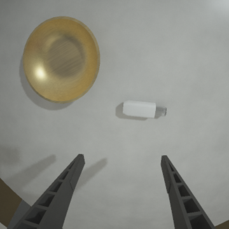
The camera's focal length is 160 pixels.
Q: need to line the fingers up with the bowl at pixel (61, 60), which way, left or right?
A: Left
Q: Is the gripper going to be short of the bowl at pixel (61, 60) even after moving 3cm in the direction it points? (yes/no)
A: Yes
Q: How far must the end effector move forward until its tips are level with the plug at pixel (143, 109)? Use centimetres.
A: 6.1cm
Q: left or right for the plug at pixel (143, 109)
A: Right
